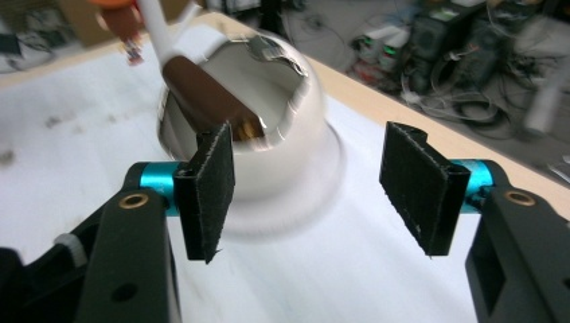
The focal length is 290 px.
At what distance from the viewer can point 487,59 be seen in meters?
1.321

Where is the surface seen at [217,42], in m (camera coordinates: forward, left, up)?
(0.489, 0.114, 0.199)

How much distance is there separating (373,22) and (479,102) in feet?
3.631

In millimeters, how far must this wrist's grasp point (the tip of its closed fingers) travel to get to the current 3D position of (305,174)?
151

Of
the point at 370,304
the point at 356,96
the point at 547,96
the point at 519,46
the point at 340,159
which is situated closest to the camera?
the point at 370,304

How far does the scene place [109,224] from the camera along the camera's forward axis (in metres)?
0.064

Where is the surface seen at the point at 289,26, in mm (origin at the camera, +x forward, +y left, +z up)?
(2159, -37, 998)

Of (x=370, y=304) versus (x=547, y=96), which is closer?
(x=370, y=304)

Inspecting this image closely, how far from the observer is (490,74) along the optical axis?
1.386 m

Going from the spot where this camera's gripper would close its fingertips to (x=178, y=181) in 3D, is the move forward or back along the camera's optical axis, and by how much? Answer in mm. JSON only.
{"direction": "back", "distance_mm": 38}

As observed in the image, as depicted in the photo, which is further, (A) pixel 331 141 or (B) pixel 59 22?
(B) pixel 59 22

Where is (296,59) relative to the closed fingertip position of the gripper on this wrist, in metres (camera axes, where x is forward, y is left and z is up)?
(0.089, 0.001, 0.076)

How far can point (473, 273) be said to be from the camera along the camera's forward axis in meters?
0.072

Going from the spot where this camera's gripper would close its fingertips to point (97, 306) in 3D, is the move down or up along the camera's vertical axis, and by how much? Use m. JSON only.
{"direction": "down", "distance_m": 0.017}

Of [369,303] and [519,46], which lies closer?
[369,303]

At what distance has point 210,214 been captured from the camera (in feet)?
0.271

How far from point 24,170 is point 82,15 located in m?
1.721

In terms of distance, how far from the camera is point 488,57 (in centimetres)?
131.2

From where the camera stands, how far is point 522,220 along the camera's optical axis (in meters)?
0.062

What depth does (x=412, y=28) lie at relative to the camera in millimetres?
1326

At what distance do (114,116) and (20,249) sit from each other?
0.175 metres

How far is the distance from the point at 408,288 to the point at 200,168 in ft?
0.616

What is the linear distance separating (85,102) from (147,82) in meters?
0.081

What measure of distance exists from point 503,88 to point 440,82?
12.27 inches

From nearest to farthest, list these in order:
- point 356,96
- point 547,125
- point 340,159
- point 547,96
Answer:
point 340,159, point 356,96, point 547,125, point 547,96

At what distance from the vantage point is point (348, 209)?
9.88 inches

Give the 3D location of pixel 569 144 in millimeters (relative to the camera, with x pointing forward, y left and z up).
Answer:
(1178, -1153, 66)
